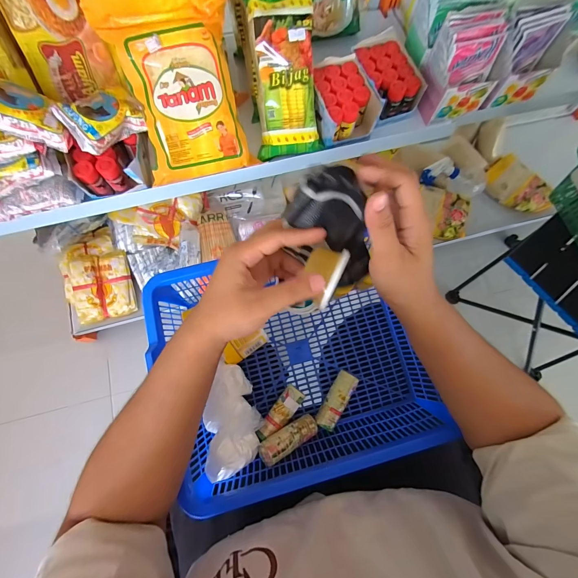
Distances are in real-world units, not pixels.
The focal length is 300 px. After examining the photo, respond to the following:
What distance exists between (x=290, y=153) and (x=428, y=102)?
23.3 cm

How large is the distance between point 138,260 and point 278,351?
1.797ft

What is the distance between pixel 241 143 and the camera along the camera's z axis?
39.0 cm

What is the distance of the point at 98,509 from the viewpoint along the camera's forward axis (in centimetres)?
24.6

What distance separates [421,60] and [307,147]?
0.229m

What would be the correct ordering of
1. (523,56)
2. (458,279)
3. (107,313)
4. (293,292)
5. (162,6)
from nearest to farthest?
(293,292) < (162,6) < (523,56) < (107,313) < (458,279)

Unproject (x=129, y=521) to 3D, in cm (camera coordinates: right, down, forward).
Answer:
(-13.7, 19.9, 25.3)

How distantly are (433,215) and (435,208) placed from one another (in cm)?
2.2

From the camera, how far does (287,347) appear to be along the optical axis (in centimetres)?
43.3

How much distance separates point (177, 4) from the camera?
1.017 feet

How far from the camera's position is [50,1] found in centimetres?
34.3

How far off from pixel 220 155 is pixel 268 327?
244 millimetres

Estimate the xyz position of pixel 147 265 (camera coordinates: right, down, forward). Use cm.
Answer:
(-37.2, -6.1, 77.8)

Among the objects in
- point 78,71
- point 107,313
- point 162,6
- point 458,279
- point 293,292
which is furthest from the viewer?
point 458,279

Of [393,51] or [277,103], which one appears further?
[393,51]

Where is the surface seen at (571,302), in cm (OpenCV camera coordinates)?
(58.8, 2.8, 61.5)

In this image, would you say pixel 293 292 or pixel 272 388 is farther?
pixel 272 388

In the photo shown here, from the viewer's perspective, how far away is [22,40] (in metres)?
0.356

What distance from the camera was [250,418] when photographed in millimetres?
365

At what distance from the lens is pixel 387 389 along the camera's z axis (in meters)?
0.424

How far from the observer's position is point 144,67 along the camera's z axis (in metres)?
0.324

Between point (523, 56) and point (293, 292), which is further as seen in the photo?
point (523, 56)

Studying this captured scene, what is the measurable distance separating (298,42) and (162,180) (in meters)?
0.245
